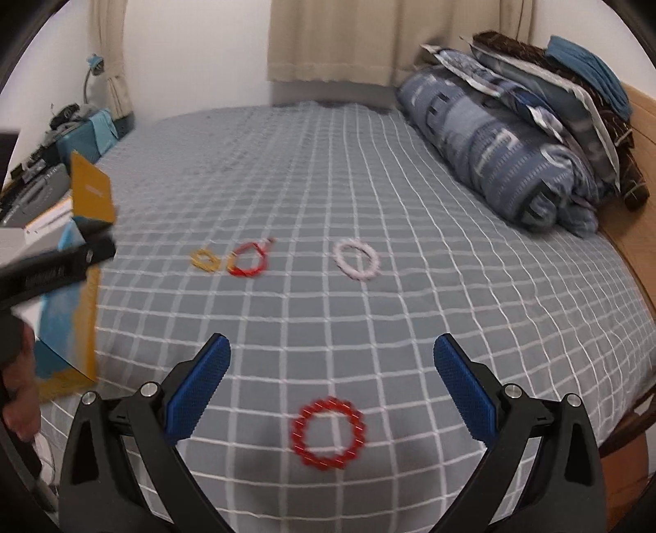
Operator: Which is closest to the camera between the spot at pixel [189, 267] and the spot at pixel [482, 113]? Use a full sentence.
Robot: Of the spot at pixel [189, 267] and the spot at pixel [482, 113], the camera is closer to the spot at pixel [189, 267].
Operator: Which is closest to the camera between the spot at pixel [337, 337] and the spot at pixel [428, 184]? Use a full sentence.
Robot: Of the spot at pixel [337, 337] and the spot at pixel [428, 184], the camera is closer to the spot at pixel [337, 337].
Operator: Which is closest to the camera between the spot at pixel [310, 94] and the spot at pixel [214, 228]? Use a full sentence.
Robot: Of the spot at pixel [310, 94] and the spot at pixel [214, 228], the camera is closer to the spot at pixel [214, 228].
